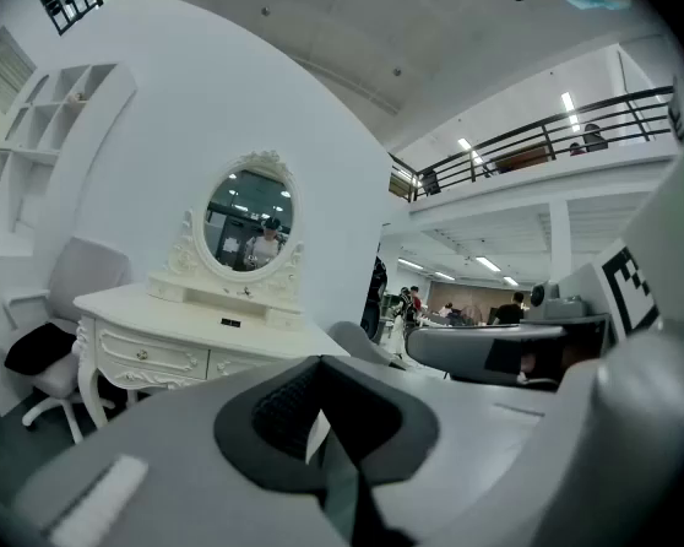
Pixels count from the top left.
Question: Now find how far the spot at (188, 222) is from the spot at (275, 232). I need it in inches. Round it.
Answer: Approximately 18 in.

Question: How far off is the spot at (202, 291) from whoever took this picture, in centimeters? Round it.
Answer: The spot at (202, 291) sits about 67 cm away.

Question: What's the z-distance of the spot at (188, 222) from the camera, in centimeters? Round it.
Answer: It's about 69 cm away.

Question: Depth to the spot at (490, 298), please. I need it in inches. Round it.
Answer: Estimated at 171 in.

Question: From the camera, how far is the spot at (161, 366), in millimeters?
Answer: Around 381 mm.

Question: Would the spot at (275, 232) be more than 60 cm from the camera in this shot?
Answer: Yes.

